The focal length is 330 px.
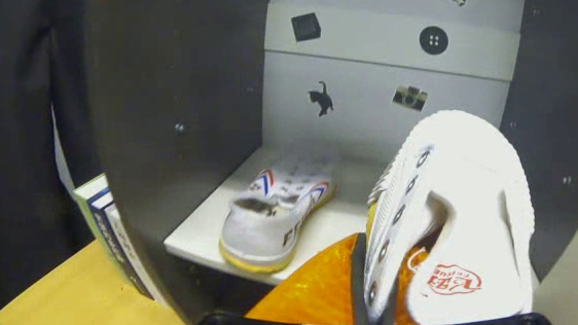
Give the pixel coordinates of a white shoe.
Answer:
(459, 223)

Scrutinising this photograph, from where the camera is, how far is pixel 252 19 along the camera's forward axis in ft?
1.260

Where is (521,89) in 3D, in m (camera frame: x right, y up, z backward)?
(0.267, 0.087, -0.305)

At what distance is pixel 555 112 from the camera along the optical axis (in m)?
0.226

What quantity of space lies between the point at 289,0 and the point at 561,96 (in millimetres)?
357

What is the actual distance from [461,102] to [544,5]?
182mm

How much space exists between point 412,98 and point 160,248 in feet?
1.209

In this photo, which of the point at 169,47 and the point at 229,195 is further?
the point at 229,195

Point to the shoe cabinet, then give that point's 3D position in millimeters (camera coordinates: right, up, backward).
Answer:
(187,27), at (-104, 137, -281)

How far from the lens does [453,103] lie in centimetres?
38.5

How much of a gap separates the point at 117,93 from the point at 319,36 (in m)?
0.280

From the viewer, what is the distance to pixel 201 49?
1.027ft

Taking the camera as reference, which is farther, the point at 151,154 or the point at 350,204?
the point at 350,204

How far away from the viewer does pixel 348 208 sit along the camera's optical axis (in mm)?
366

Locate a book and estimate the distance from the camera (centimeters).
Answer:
(117, 226), 41.2 centimeters

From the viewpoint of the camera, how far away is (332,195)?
0.385 m

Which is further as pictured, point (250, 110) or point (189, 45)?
point (250, 110)

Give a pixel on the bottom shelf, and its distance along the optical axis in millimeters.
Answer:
[195, 239], 307 millimeters

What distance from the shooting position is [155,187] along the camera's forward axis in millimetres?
299

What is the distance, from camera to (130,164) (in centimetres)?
26.3

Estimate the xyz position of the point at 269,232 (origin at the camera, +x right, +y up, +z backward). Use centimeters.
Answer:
(-1.9, -6.8, -27.6)
